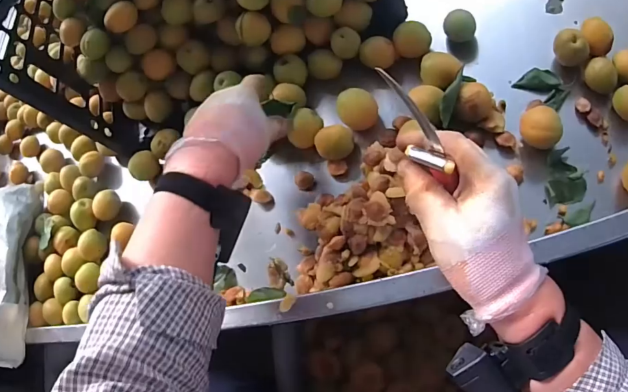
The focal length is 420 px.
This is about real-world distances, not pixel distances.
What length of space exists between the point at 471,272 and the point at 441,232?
0.108 ft

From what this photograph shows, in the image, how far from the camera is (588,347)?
0.789 ft

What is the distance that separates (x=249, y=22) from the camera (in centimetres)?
49.0

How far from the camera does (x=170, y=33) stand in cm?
53.4

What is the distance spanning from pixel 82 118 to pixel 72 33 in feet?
0.437

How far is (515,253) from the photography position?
0.820ft

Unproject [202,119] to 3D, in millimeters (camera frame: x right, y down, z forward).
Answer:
(-102, -71, 376)

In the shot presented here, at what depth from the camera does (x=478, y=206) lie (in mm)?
257

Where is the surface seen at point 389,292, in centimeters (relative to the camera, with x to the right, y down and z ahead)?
(7.2, 9.1, 39.1)

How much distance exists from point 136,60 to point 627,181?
634 mm

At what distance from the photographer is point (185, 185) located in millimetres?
326

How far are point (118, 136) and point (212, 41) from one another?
20.2 cm

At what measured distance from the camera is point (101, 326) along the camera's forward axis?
249 millimetres

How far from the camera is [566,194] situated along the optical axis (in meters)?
0.400

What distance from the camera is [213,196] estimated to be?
335 millimetres

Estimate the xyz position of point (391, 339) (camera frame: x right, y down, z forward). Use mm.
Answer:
(112, 202, 566)
